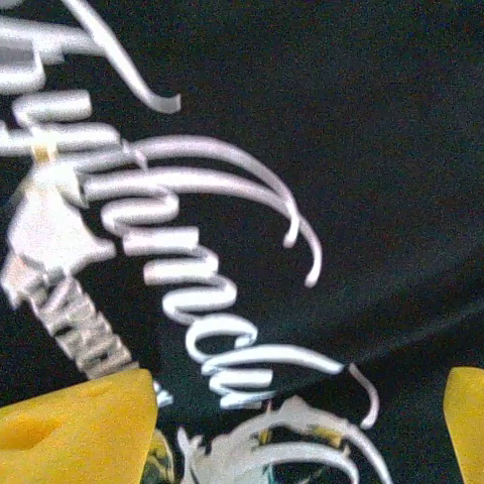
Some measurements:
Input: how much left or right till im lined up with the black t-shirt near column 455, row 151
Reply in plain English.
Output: I'd say 0.060 meters right.
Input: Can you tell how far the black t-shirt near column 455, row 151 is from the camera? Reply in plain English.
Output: Around 0.153 meters.
